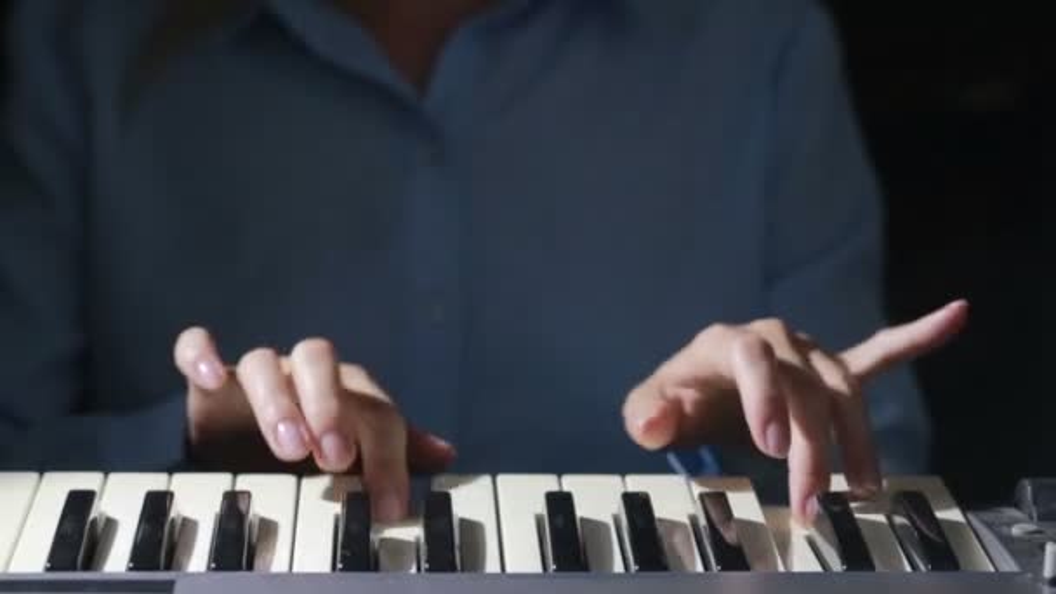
Q1. depth of the white piano key at (x=947, y=520)
(in centimetres) Reply in plain English.
A1. 118.1 centimeters, roughly.

Q2. i need the depth for the black piano key at (x=73, y=534)
(in centimetres) Reply in plain English.
A2. About 113.5 centimeters.

